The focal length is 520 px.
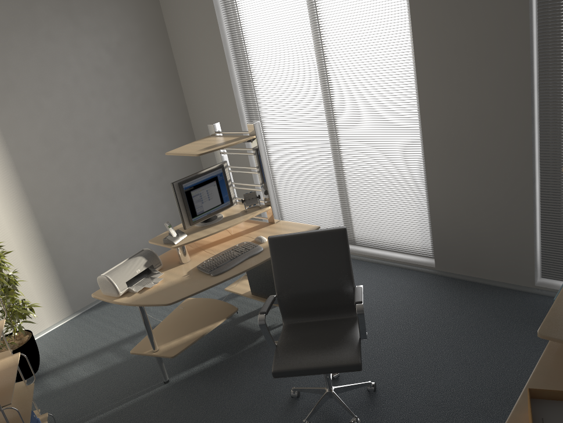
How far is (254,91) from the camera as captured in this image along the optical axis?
522 centimetres

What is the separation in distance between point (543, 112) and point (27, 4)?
4.17 m

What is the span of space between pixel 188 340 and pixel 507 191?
2536 mm

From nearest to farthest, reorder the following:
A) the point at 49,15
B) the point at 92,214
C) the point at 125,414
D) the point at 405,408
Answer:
the point at 405,408 → the point at 125,414 → the point at 49,15 → the point at 92,214

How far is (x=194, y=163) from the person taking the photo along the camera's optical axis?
19.3 ft

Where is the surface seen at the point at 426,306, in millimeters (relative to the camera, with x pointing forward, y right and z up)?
(3979, 1120, -738)

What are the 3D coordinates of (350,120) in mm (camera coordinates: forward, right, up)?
(4454, 597, 783)

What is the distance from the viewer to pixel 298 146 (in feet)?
16.3

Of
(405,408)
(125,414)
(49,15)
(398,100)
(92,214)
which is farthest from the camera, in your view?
(92,214)

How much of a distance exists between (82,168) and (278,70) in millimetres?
2078

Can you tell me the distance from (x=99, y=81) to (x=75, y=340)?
2416 mm

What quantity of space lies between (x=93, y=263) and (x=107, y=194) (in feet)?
2.28

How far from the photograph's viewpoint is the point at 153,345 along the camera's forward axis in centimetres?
361

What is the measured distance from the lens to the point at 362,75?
420 centimetres

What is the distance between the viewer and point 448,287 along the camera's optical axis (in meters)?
4.17

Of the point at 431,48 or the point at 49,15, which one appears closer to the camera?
the point at 431,48

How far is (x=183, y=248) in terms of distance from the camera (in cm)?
379

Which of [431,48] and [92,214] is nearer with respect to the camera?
[431,48]

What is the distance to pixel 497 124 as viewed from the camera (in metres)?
3.58

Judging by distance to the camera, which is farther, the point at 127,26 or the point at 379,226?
the point at 127,26

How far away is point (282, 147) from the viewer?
5133 millimetres

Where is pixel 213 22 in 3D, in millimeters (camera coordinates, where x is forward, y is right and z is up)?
(4963, -653, 1814)

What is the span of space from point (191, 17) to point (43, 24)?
1.37 m
